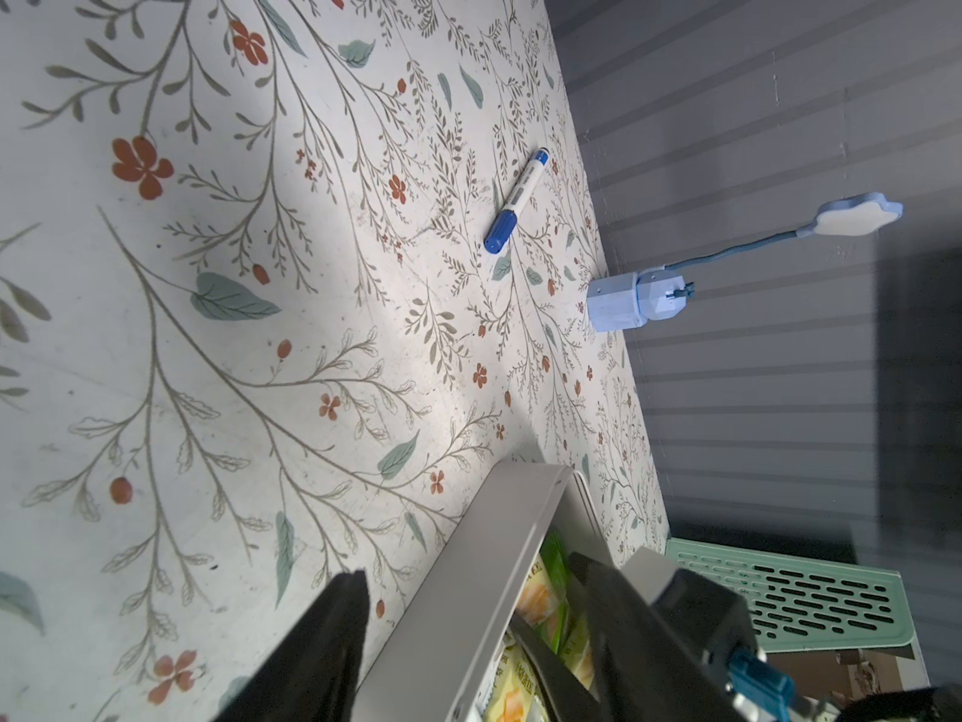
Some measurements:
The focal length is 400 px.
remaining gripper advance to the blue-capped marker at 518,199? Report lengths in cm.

28.8 cm

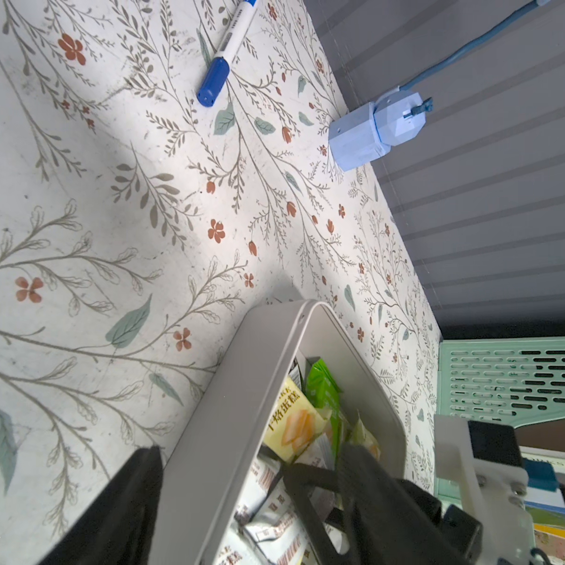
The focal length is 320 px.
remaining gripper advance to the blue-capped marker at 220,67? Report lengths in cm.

22.1 cm

